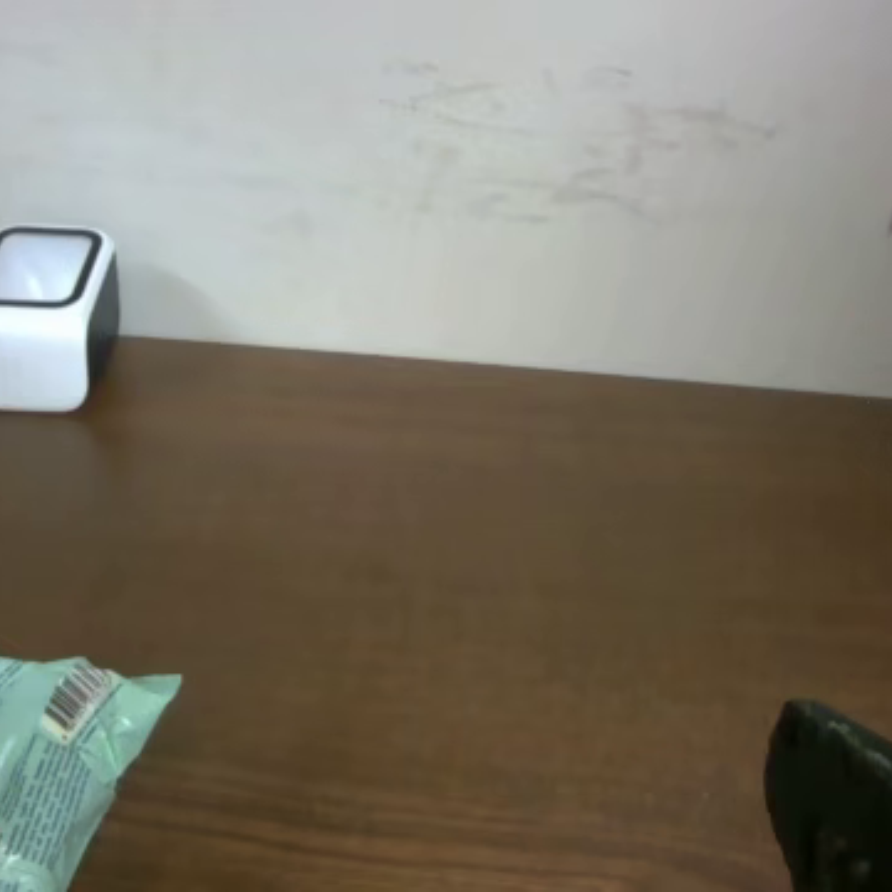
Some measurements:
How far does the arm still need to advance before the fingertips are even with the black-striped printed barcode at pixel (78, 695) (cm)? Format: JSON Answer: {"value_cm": 13.5}
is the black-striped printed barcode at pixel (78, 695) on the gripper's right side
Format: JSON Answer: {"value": false}
